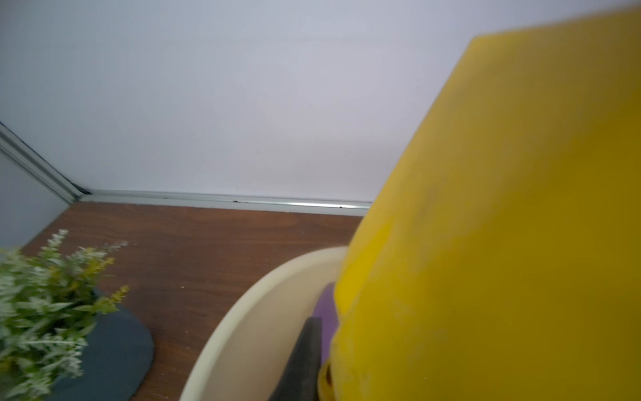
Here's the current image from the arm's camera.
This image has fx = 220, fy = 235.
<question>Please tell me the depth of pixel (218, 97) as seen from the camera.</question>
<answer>35.9 cm</answer>
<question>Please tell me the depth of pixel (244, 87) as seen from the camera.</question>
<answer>34.4 cm</answer>
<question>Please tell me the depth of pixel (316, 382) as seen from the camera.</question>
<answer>7.3 cm</answer>
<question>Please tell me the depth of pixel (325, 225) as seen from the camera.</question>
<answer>47.9 cm</answer>
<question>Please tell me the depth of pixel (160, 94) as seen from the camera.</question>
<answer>36.5 cm</answer>
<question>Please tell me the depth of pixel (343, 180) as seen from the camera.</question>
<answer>44.6 cm</answer>
